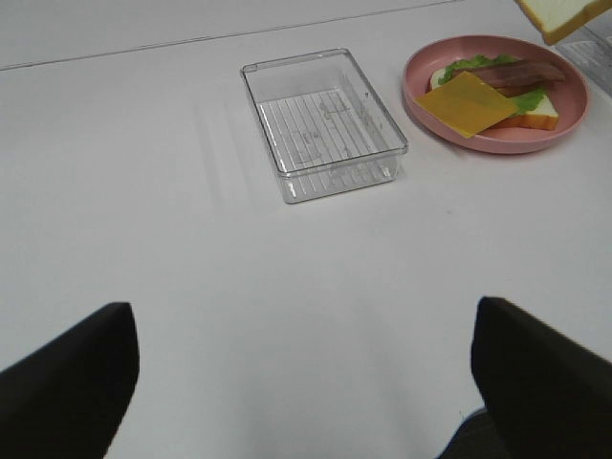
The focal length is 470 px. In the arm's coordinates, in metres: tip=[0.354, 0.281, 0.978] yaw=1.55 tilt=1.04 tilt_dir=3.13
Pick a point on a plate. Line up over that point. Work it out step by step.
Plate: pixel (497, 145)
Spot straight below the gripper: below the picture
Error right in the picture ~ 0.206 m
Error up in the picture ~ 0.312 m
Picture right, in the arm's axes = (cos(yaw), sin(yaw)) = (cos(1.55), sin(1.55)) = (0.021, 1.000)
Picture up, in the arm's axes = (-sin(yaw), cos(yaw)) = (-1.000, 0.021)
Move = error right * picture right + error up * picture up = 0.206 * (0.021, 1.000) + 0.312 * (-1.000, 0.021) = (-0.308, 0.213) m
New position = tip + move = (0.354, 0.281) + (-0.308, 0.213) = (0.046, 0.494) m
Distance to move = sqrt((-0.308)**2 + 0.213**2) = 0.374 m
Lined up before the move (within 0.02 m)? 0.374 >= 0.02, so no
